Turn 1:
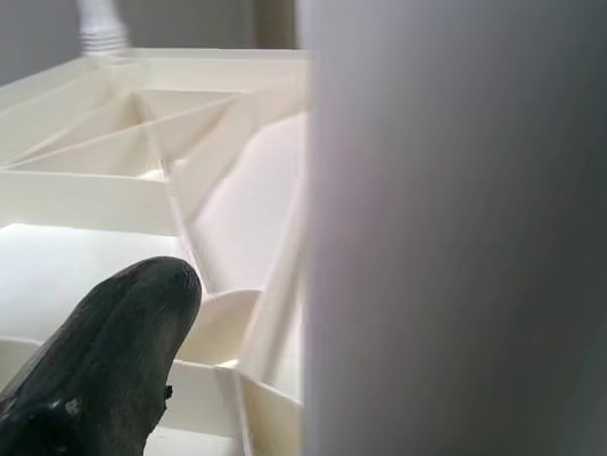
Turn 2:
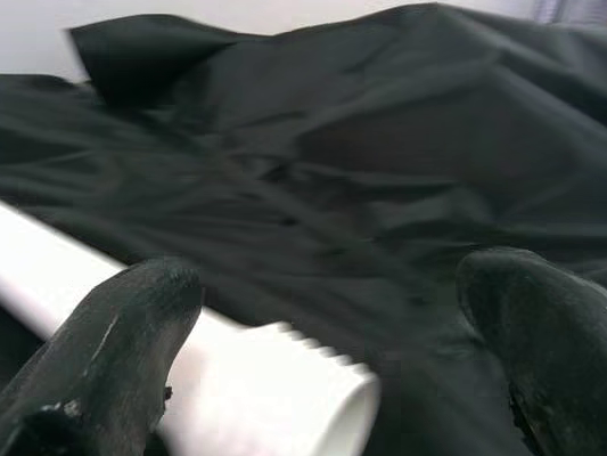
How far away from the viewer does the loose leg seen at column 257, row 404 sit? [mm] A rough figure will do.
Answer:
93 mm
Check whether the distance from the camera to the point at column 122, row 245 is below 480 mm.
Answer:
yes
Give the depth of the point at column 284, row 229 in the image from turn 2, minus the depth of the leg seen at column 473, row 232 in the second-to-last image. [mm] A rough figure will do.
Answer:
164 mm
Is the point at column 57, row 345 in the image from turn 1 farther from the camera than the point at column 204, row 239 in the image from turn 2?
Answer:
no
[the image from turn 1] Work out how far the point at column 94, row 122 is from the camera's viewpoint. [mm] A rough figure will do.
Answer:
312 mm
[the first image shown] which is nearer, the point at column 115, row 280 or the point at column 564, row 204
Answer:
the point at column 564, row 204
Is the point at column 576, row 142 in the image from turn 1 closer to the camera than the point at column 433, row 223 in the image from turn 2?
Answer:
yes
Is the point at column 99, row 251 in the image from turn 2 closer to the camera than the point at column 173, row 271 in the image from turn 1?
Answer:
no
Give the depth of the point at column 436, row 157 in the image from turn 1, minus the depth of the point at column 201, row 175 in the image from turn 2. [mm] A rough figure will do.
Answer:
-211 mm
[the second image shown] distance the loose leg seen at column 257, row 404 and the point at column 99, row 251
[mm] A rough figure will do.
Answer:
121 mm
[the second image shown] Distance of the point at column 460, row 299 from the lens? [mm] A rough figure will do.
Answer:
101 mm
